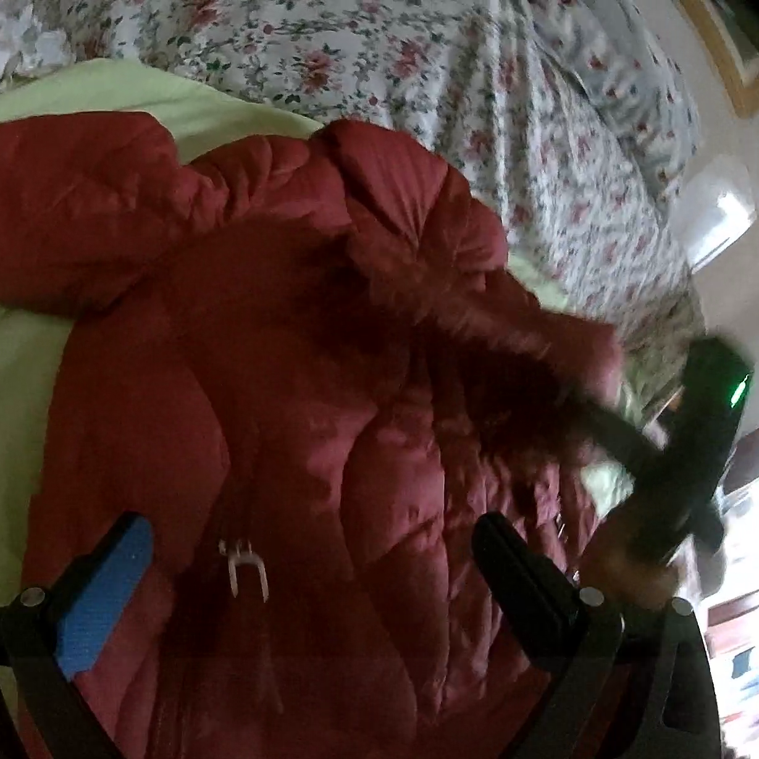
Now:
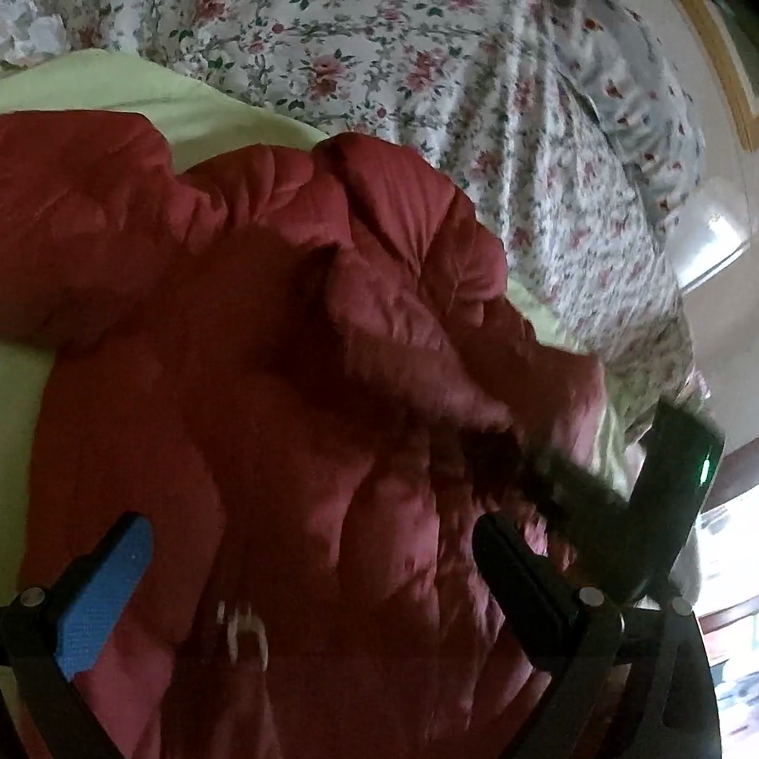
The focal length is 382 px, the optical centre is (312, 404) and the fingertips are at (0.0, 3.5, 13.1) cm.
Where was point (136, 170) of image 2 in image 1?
[145, 158]
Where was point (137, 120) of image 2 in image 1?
[143, 118]
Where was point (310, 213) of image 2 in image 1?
[306, 192]
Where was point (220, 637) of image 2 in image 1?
[221, 568]
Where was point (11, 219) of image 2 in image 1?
[30, 207]
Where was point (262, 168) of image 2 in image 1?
[259, 155]
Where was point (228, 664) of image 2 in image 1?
[228, 592]
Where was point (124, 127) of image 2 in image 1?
[131, 124]
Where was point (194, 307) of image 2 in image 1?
[200, 274]
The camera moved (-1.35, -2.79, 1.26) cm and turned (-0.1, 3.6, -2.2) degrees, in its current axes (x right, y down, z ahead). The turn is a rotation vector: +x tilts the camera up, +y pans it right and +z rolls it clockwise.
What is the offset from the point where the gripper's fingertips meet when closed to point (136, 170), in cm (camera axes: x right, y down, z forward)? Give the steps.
In image 1: (145, 158)
Lens distortion: too large to triangulate
Depth ≈ 16.9 cm
Right of the camera ≈ -9.9 cm
Down from the camera ≈ -13.2 cm
Offset = (right, down, depth) - fingertips = (-9.9, -13.2, 16.9) - (0.0, 3.5, 13.1) = (-9.9, -16.7, 3.8) cm
Between the fingers? no
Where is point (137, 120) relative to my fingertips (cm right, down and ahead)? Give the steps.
In image 1: (143, 118)
Lens distortion: too large to triangulate
Depth ≈ 18.0 cm
Right of the camera ≈ -11.6 cm
Down from the camera ≈ -18.7 cm
Offset = (right, down, depth) - fingertips = (-11.6, -18.7, 18.0) - (0.0, 3.5, 13.1) = (-11.6, -22.2, 4.9) cm
Between the fingers? no
